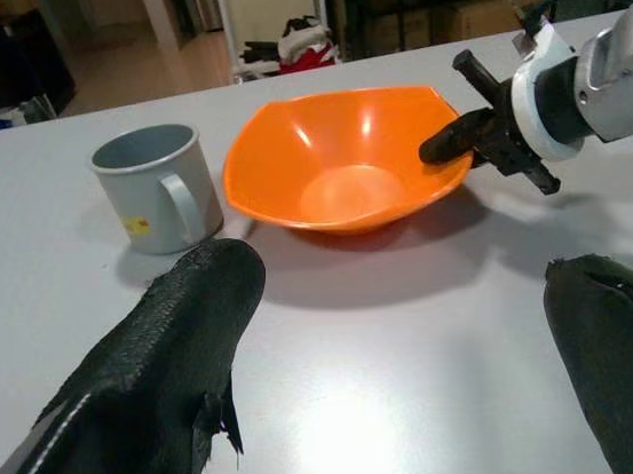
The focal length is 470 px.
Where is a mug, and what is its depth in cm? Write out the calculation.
Location: (151, 170)
Opposite edges: (112, 203), (209, 175)
Size in pixels = sqrt((209 - 112)**2 + (203 - 175)**2) = 101 px
True size ~ 7.2 cm
Distance from the camera = focal length * true size / size in pixels = 470 * 7.2 / 101 = 33.5 cm
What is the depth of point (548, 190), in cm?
33.4
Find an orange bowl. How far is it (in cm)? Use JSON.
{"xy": [324, 162], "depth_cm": 42.8}
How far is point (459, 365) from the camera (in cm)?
25.9
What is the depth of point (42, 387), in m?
0.280
